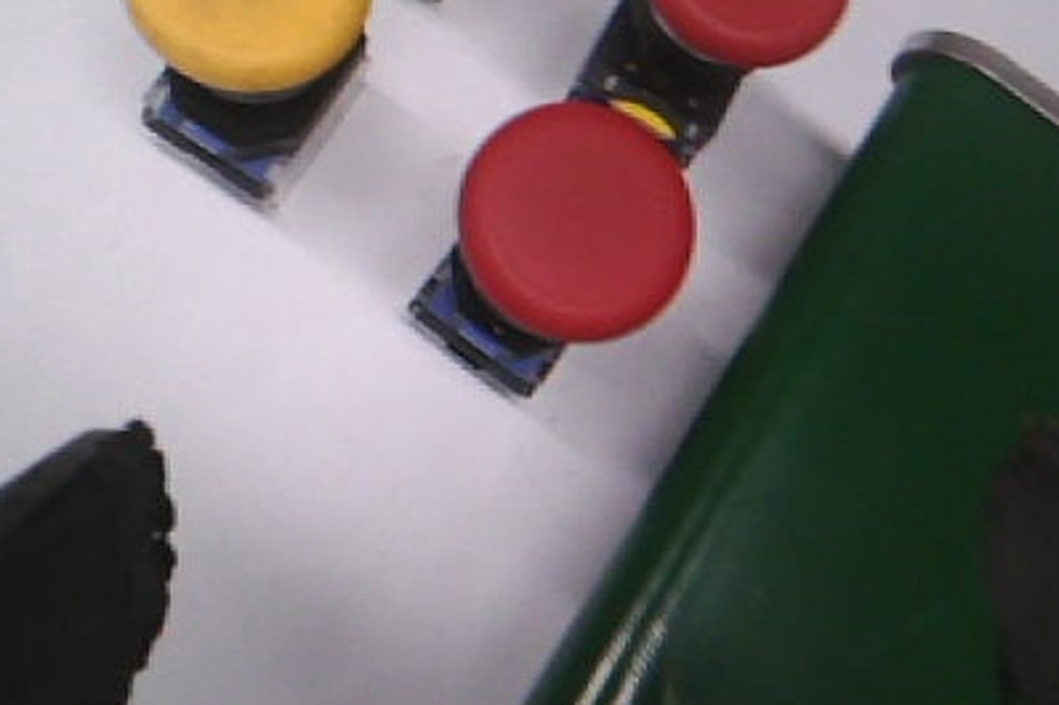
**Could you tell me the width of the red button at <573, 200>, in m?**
0.037 m

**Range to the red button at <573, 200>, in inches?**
8.1 in

